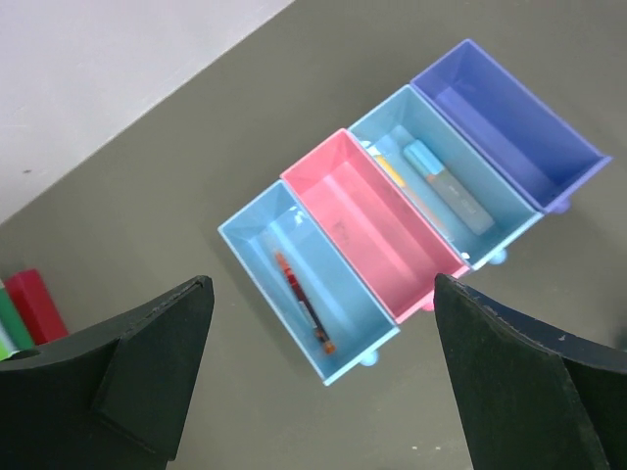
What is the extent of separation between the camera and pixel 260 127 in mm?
445

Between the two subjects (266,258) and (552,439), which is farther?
(266,258)

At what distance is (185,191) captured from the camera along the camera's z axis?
44.0cm

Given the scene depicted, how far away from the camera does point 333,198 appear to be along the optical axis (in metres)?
0.411

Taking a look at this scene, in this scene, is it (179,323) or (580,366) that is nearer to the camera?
(580,366)

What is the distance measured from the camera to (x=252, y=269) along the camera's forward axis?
348 mm

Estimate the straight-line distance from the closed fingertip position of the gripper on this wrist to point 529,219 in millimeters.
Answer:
239

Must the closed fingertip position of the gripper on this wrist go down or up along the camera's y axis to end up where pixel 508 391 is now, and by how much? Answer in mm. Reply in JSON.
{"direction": "down", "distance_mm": 17}

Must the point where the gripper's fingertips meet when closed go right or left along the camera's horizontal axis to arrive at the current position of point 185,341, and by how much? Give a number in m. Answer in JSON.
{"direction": "left", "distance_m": 0.043}

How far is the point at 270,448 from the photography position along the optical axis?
369mm

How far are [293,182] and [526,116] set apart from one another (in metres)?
0.230

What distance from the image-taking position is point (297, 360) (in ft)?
1.262

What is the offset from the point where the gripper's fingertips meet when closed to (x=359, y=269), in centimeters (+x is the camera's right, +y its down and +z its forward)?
(4.0, 1.6, 24.3)

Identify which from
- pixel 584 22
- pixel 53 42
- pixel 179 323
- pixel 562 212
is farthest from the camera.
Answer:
pixel 584 22

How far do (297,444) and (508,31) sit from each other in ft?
1.641

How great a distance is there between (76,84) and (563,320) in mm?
535

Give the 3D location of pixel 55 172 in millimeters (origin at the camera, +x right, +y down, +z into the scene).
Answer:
(-314, -75, 452)

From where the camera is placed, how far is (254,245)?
1.348 ft

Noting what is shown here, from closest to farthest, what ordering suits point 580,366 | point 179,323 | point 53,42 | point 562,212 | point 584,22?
1. point 580,366
2. point 179,323
3. point 53,42
4. point 562,212
5. point 584,22

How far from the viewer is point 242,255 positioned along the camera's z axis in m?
0.352

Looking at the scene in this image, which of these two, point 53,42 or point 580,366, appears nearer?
point 580,366

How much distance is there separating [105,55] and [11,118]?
110 mm

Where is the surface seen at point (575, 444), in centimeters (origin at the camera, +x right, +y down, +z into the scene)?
(4.5, 3.7, 6.7)

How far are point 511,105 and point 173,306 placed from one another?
1.217ft

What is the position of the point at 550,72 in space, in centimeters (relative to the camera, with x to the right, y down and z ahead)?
(25.5, -17.9, 41.6)

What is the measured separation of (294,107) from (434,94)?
0.516 ft

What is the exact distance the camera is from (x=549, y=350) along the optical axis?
7.6 cm
